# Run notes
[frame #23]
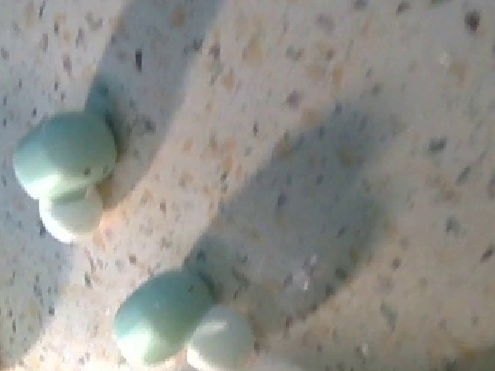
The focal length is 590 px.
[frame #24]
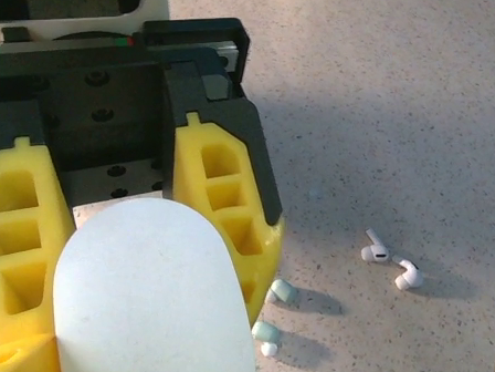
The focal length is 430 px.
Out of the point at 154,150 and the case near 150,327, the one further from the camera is the point at 154,150.
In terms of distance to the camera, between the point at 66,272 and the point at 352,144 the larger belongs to the point at 352,144.
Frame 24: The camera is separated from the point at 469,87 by 471 mm.
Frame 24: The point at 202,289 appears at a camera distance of 98 mm.
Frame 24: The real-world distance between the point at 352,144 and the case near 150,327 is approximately 367 mm.
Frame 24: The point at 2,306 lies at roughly 102 mm from the camera.
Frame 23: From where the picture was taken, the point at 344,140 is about 88 mm away.
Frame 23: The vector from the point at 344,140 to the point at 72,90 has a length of 61 mm.
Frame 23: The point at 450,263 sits 82 mm from the camera.
